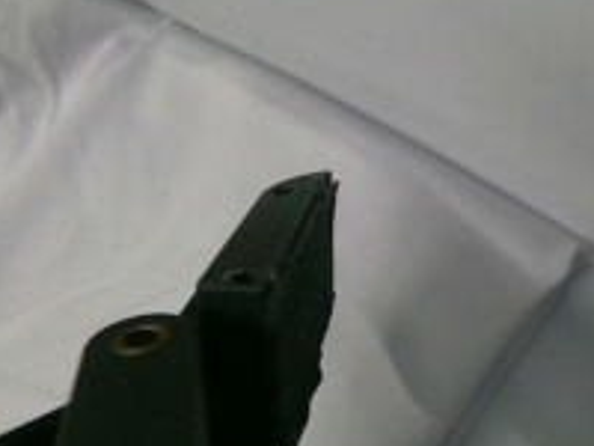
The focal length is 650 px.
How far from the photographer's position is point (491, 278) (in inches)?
4.60

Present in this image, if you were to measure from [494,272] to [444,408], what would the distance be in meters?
0.03

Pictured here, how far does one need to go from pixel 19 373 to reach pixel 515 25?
0.452ft

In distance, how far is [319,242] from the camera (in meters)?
0.09

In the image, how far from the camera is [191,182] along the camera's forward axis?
16.1 cm

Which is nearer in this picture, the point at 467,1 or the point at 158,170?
the point at 467,1

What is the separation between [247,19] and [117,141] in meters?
0.05

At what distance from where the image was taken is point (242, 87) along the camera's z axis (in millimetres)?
163

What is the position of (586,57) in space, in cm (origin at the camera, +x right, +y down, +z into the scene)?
(5.9, -3.4, 12.2)

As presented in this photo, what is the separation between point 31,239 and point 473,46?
0.397 ft

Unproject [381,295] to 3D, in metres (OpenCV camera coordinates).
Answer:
(0.017, 0.014, 0.127)

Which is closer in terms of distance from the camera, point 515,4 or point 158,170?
point 515,4

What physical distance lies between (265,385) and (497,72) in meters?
0.09

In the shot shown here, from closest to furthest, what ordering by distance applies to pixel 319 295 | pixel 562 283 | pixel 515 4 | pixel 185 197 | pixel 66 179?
1. pixel 319 295
2. pixel 562 283
3. pixel 515 4
4. pixel 185 197
5. pixel 66 179

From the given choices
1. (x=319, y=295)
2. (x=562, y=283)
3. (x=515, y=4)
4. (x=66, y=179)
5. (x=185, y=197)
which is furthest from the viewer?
(x=66, y=179)

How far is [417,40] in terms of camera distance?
144mm

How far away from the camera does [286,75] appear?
0.525 feet

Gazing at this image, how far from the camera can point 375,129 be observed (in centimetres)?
14.1

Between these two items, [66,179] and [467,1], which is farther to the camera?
[66,179]

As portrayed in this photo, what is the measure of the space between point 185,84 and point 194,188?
0.03 m

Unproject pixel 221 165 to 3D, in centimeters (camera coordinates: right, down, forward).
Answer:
(-1.7, -1.4, 15.8)

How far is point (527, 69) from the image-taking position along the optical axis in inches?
5.04

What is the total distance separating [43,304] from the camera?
0.558 ft
